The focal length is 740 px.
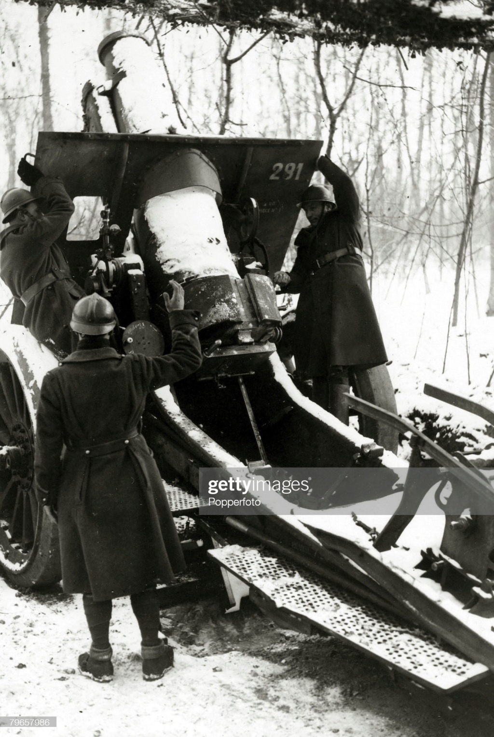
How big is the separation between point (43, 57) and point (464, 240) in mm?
4196

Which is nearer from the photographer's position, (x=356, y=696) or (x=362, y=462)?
(x=356, y=696)

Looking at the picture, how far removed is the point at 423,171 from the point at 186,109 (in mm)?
7791

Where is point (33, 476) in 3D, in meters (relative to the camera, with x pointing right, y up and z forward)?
(-1.12, -0.56, 3.87)

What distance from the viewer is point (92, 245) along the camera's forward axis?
4.74 metres

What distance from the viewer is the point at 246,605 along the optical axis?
358cm

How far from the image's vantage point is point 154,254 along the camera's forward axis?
13.1 ft

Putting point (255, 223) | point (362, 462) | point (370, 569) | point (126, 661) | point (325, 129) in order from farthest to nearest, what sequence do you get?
point (325, 129), point (255, 223), point (362, 462), point (126, 661), point (370, 569)

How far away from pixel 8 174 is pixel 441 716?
828 cm

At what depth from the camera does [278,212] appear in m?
4.98

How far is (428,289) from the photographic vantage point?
11695 millimetres

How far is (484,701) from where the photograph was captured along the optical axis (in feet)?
7.96

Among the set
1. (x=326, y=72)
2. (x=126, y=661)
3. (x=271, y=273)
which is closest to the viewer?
(x=126, y=661)

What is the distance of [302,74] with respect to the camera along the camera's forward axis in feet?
26.1

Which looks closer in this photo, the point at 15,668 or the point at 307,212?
the point at 15,668

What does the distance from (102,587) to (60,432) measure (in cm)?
63

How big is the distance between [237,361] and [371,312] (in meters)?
1.28

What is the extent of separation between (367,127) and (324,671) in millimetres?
7352

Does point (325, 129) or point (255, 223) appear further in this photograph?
point (325, 129)

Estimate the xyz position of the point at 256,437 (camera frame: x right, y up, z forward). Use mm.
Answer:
(50, -365, 3916)

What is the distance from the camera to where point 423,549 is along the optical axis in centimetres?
276

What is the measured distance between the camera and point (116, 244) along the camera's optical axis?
464cm

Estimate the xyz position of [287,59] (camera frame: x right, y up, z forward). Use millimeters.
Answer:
(395, 3027, 7266)
